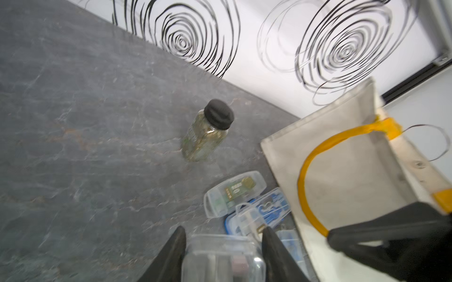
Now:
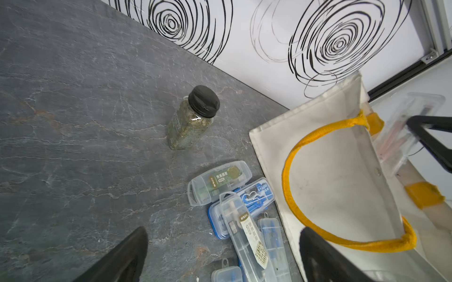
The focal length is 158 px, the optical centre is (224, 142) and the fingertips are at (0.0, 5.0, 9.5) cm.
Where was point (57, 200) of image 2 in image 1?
[83, 213]
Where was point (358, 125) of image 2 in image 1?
[375, 130]
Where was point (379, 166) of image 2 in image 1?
[402, 172]
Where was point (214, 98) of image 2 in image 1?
[227, 111]
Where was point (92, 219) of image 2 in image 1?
[115, 232]
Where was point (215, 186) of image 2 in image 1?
[231, 197]
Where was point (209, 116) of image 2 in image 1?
[224, 128]
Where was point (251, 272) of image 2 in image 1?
out of view
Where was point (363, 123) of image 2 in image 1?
[380, 129]
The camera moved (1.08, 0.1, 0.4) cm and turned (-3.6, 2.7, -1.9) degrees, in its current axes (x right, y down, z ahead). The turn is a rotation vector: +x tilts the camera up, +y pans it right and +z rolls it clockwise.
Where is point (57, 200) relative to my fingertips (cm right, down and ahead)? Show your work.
In image 1: (83, 213)
Lens distortion: small
Without the rotation = (83, 213) rotated by (3.6, -2.7, 1.9) degrees = (71, 199)
Parallax in x = 71 − 57 = 14 px
Pixels from centre = 71 − 224 = -153 px
Depth = (focal length × move right − pixels from centre × move ahead) ÷ parallax = (158 × 1.08 − (-153) × 0.4) ÷ 14 = (170.64 − (-61.2)) ÷ 14 = 231.84 ÷ 14 = 16.6 cm
Right of the camera ≈ -17.6 cm
Down from the camera ≈ 5.7 cm
Offset = (right, down, depth) − fingertips = (-17.6, 5.7, 16.6) − (0.0, 5.0, 9.5) = (-17.6, 0.7, 7.1) cm
If I closed now, would that point be between the fingertips? no
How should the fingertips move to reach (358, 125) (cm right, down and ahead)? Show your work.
In image 1: (375, 130)
Lens distortion: small
Without the rotation = (375, 130) rotated by (3.6, -2.7, 1.9) degrees = (363, 125)
Parallax in x = 363 − 358 = 5 px, too small to triangulate
Estimated depth ≈ 24.6 cm
Right of the camera = (x − centre x) × depth ÷ focal length = (358 − 224) × 24.6 ÷ 158 = 20.9 cm
Down from the camera = (y − centre y) × depth ÷ focal length = (125 − 142) × 24.6 ÷ 158 = -2.6 cm
Offset = (right, down, depth) − fingertips = (20.9, -2.6, 24.6) − (0.0, 5.0, 9.5) = (20.9, -7.6, 15.1) cm
If I closed now, would that point be between the fingertips? no
